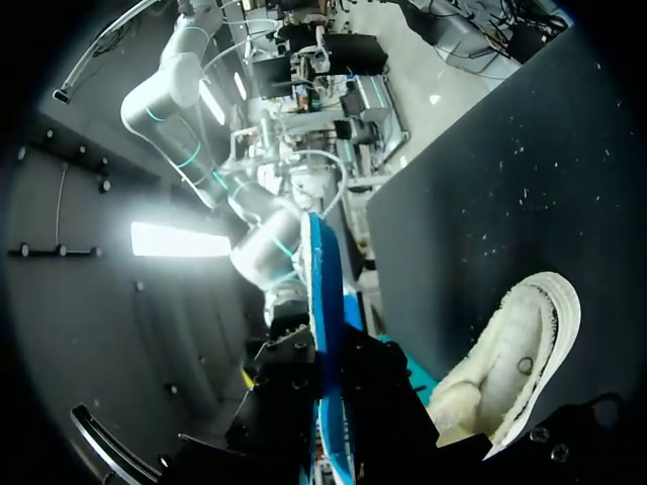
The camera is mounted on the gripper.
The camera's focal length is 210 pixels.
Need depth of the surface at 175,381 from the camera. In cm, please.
202.1 cm.
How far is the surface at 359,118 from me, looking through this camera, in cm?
176.3 cm.
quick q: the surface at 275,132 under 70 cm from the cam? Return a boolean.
False
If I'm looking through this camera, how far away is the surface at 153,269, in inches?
85.2 in.
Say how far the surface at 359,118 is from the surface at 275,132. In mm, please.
805 mm.
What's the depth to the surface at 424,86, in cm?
105.9 cm.
